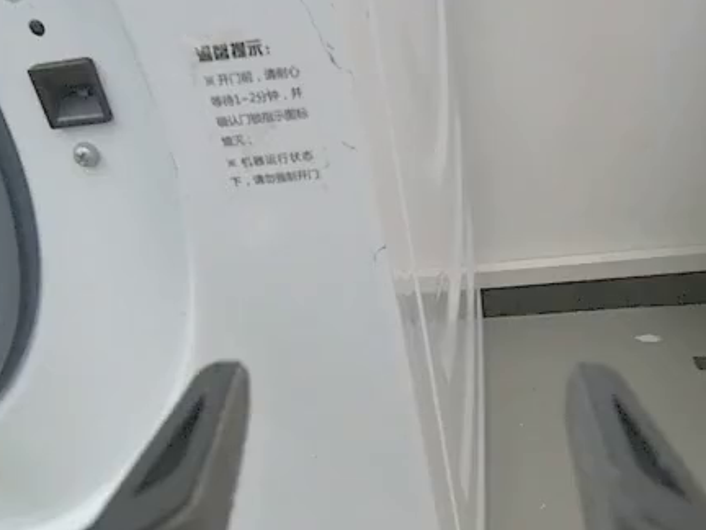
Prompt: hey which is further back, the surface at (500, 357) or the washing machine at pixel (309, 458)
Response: the surface at (500, 357)

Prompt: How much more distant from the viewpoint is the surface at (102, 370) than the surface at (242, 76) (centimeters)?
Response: approx. 10.3cm

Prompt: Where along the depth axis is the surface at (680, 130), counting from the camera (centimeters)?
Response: approx. 77.7cm

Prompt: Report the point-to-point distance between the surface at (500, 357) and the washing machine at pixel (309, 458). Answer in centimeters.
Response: approx. 55.7cm

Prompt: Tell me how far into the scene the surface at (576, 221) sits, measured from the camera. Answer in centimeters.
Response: approx. 84.6cm

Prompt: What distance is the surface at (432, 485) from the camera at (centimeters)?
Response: approx. 33.9cm

